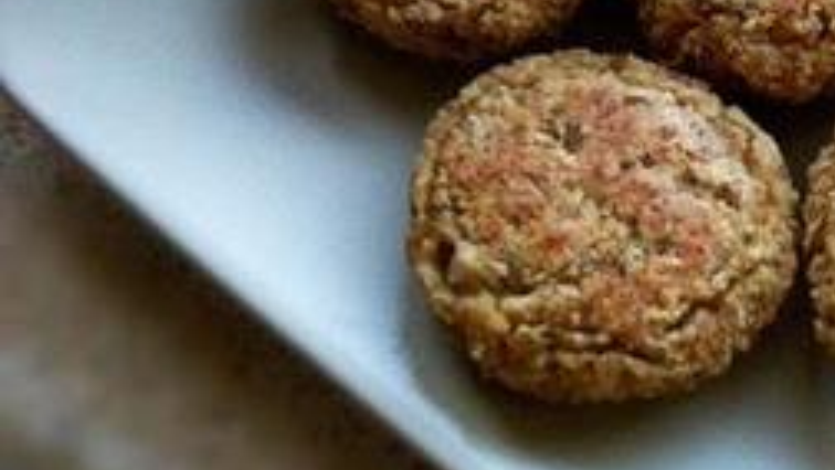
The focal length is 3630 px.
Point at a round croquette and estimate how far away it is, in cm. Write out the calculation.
Location: (601, 226)
Edges: (412, 187), (793, 269)
Size in pixels = √((793 − 412)² + (269 − 187)²) = 390 px
True size ≈ 5.4 cm
Depth = focal length × true size / size in pixels = 3630 × 5.4 / 390 = 50.3 cm
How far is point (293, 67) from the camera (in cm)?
53.8
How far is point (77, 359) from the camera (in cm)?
45.1
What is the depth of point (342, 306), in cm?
50.9
